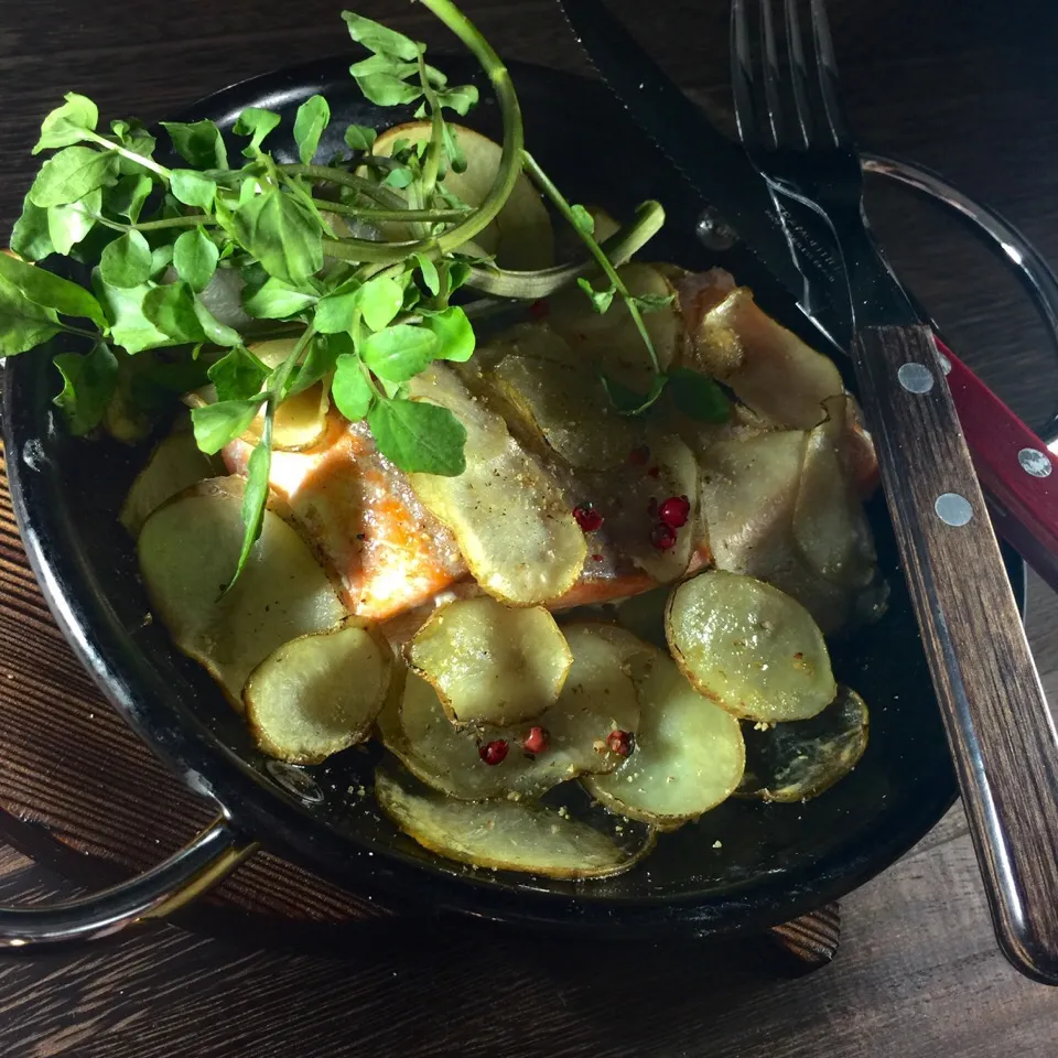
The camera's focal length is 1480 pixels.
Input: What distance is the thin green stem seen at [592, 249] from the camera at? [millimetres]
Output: around 304 mm
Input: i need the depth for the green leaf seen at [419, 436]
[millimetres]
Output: around 272 mm
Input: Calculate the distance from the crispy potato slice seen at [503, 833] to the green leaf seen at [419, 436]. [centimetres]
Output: around 8.4 cm
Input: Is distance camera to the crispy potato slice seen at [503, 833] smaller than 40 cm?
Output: yes
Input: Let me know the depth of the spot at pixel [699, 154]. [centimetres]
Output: around 34.6 cm
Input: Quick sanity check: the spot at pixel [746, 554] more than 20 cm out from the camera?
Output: yes
